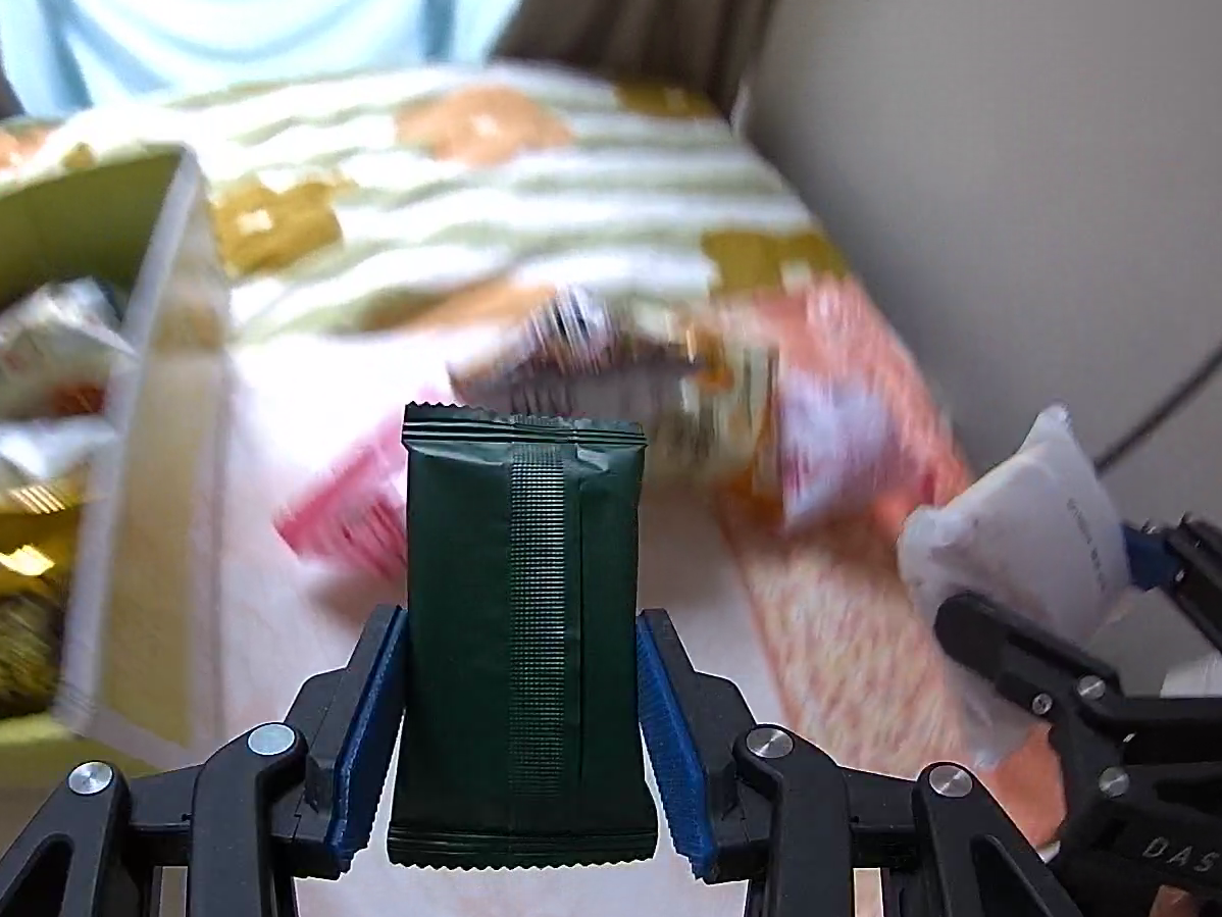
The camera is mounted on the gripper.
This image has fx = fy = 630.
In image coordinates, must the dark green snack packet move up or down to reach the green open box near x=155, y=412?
Up

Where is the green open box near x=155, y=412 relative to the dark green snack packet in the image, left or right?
Left

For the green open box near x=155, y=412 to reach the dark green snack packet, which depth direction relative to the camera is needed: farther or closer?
Closer

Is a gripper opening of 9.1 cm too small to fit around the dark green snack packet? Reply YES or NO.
NO

